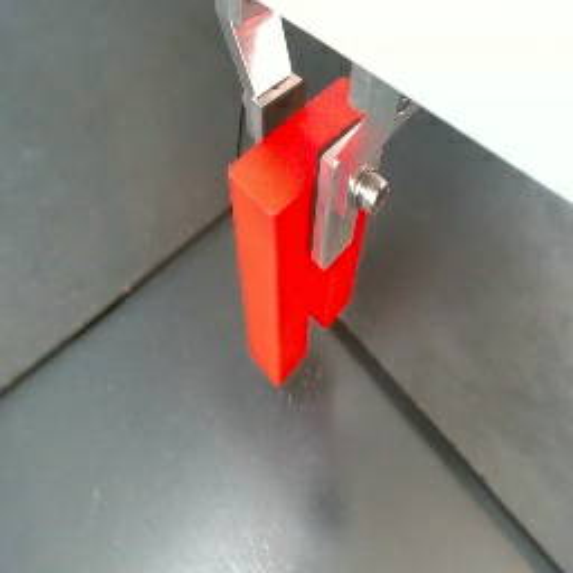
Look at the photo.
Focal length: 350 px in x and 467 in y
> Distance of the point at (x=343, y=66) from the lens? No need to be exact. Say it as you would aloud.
twenty-four centimetres
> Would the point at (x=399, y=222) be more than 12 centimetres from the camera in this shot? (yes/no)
yes
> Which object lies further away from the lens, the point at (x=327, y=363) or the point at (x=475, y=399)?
the point at (x=327, y=363)
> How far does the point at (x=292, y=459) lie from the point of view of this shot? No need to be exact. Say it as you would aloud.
twenty-two centimetres
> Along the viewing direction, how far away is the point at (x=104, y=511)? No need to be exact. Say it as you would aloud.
twenty-one centimetres
